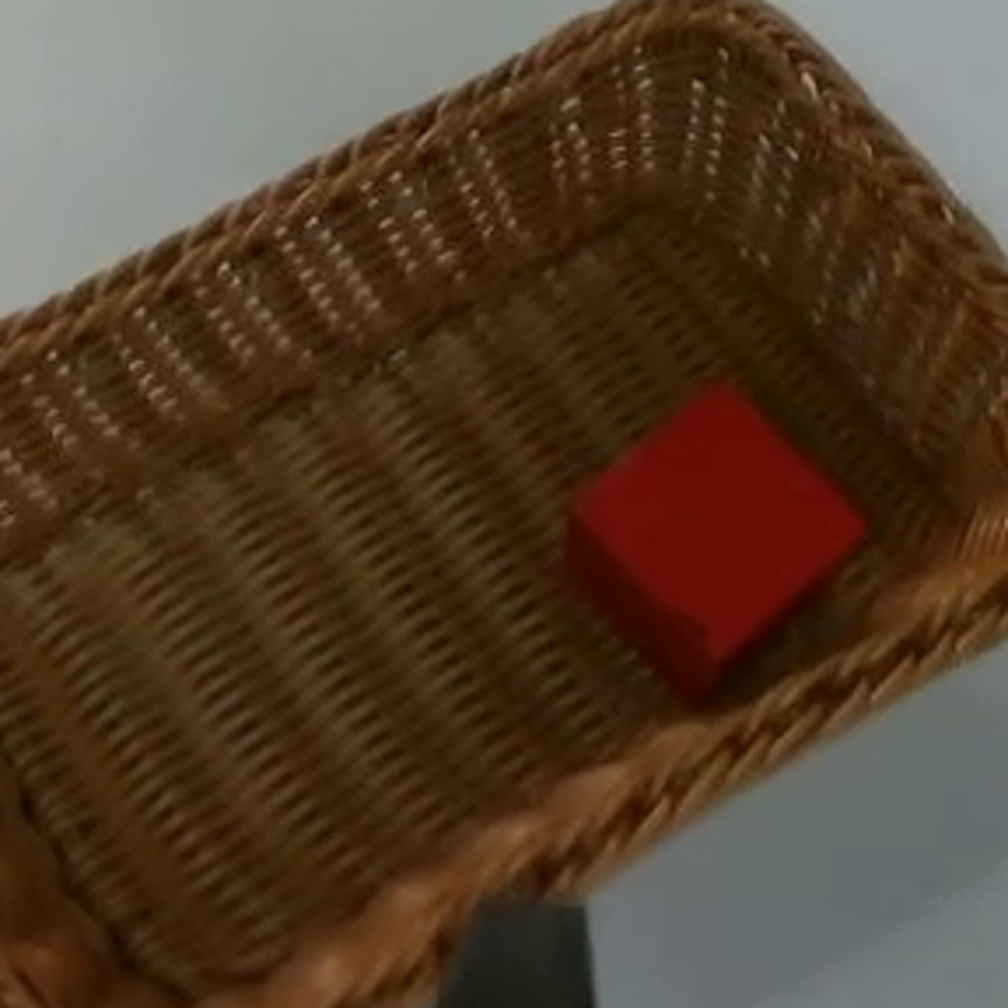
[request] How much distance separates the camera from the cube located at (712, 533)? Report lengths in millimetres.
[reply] It's about 488 mm away.
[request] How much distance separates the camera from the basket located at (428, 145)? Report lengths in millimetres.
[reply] It's about 538 mm away.
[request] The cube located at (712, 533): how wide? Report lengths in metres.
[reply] Somewhere near 0.059 m.
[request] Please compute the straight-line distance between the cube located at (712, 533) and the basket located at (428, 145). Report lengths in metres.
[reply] Close to 0.127 m.
